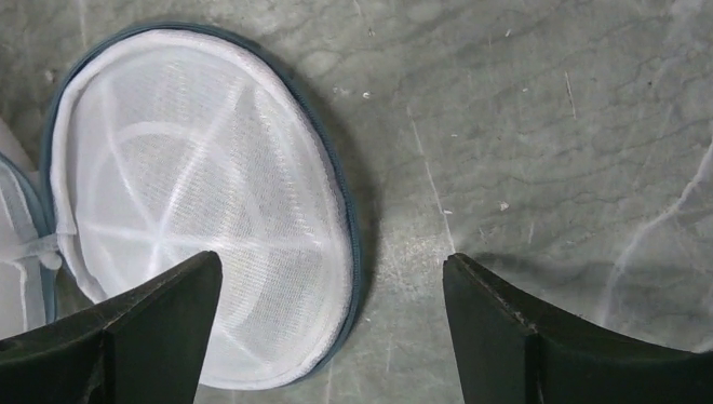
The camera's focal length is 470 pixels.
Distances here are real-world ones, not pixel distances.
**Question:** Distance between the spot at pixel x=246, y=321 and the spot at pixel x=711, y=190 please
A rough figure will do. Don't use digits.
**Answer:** sixteen centimetres

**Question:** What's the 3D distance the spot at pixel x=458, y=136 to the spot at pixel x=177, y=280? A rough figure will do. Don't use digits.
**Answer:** nine centimetres

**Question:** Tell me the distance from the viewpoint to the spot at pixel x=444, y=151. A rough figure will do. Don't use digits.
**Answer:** fifteen centimetres

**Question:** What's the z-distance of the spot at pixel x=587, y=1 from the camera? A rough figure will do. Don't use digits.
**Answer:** twelve centimetres

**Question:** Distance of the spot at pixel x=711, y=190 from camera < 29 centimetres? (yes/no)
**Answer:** yes

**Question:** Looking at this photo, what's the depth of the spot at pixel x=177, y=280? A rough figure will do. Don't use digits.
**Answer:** eleven centimetres

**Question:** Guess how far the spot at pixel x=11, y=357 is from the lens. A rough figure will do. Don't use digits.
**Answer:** seven centimetres

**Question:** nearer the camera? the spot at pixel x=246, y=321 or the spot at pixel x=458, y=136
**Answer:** the spot at pixel x=458, y=136

